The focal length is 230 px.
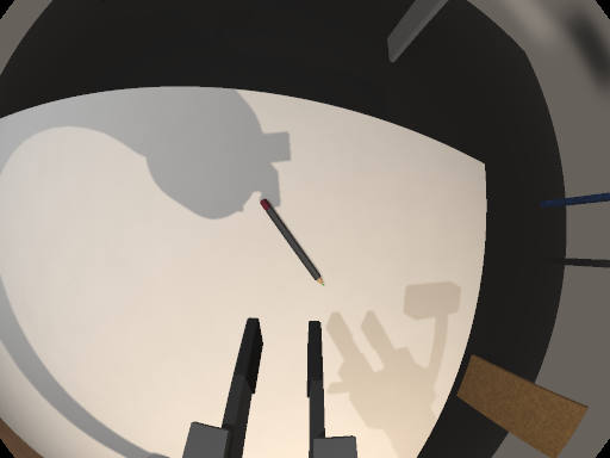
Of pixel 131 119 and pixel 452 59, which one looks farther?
pixel 452 59

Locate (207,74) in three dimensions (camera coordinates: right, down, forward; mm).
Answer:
(-593, -943, 1099)

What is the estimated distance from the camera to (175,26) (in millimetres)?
1046

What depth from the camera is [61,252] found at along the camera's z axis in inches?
7.38

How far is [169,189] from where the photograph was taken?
0.735 ft

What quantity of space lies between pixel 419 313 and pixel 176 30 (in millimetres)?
2068

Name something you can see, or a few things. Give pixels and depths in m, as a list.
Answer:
- pencil (291,240): 0.240 m

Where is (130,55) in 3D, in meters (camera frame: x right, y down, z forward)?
(-1.270, -1.261, 0.982)

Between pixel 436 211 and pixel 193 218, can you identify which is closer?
pixel 193 218

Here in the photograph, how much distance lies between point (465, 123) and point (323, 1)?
1590mm

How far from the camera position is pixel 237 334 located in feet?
0.766

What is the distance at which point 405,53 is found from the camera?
1380 millimetres

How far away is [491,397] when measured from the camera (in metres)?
1.037

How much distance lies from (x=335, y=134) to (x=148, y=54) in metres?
1.757

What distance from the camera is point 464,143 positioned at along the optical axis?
1.439 meters

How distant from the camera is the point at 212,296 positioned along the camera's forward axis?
23.0cm

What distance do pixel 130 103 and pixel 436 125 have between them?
178.2 centimetres

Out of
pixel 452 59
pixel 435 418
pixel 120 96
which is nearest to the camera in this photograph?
pixel 120 96
